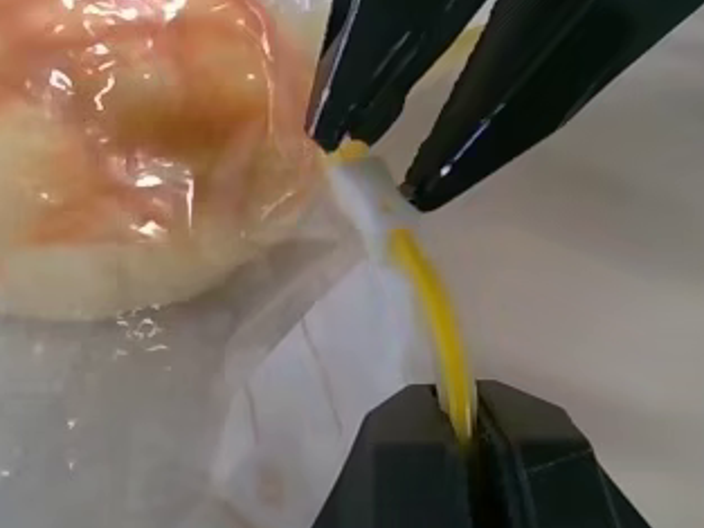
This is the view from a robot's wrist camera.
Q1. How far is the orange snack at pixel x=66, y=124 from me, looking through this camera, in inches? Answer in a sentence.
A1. Along the camera's viewing axis, the orange snack at pixel x=66, y=124 is 5.6 in out.

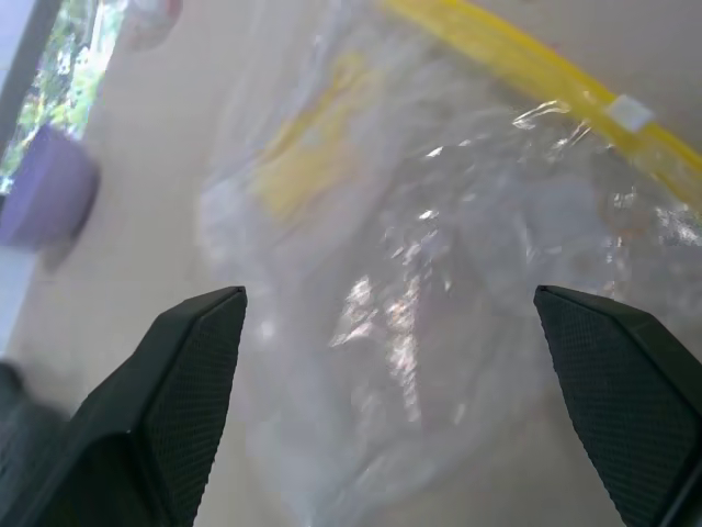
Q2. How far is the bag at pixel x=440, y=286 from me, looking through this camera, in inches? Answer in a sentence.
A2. Along the camera's viewing axis, the bag at pixel x=440, y=286 is 5.0 in out.

